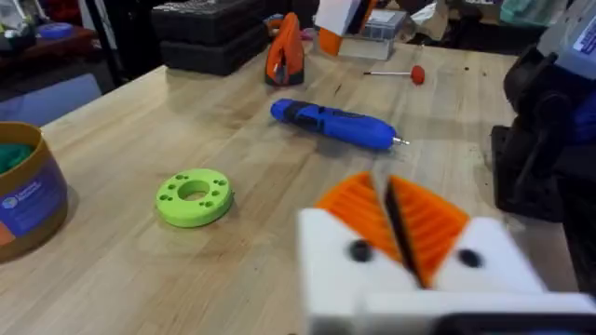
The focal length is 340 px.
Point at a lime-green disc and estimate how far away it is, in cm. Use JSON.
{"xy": [194, 196], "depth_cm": 42.2}
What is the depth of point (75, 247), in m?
0.365
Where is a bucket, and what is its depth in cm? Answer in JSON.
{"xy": [23, 199], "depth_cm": 32.9}
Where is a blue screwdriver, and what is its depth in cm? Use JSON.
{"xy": [335, 123], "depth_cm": 50.2}
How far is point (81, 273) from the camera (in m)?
0.339
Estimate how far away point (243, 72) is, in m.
0.750
